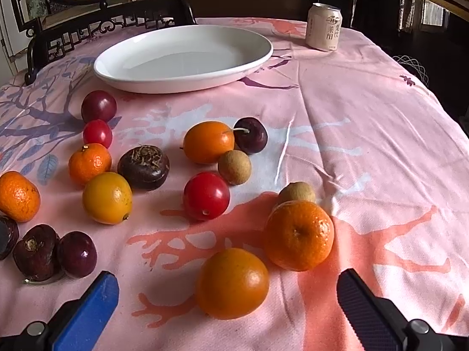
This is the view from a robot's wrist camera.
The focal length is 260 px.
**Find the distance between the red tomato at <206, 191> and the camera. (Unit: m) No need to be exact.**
0.16m

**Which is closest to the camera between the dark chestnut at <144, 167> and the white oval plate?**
the dark chestnut

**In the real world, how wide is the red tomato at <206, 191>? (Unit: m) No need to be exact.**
0.03m

